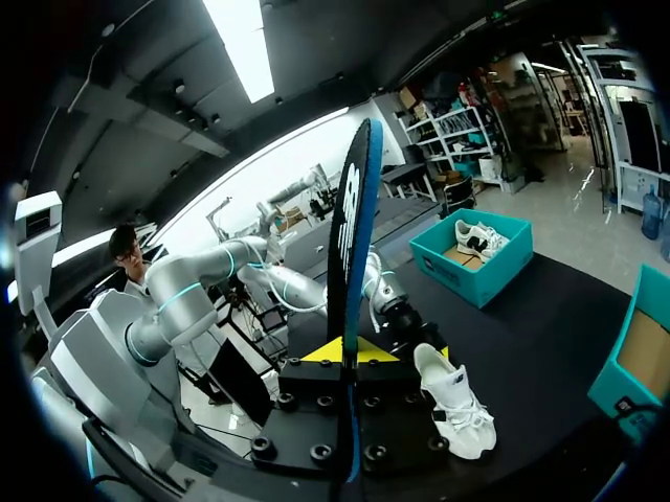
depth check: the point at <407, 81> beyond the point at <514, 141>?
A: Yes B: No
A: Yes
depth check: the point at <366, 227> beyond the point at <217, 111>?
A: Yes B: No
B: No
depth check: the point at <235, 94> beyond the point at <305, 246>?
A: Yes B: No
A: Yes
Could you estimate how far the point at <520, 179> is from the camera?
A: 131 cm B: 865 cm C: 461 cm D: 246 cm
D: 246 cm
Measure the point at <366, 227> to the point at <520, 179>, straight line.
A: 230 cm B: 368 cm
B: 368 cm
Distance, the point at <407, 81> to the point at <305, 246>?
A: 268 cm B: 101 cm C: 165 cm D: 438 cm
D: 438 cm
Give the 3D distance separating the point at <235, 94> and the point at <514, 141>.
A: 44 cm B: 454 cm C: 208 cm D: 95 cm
B: 454 cm
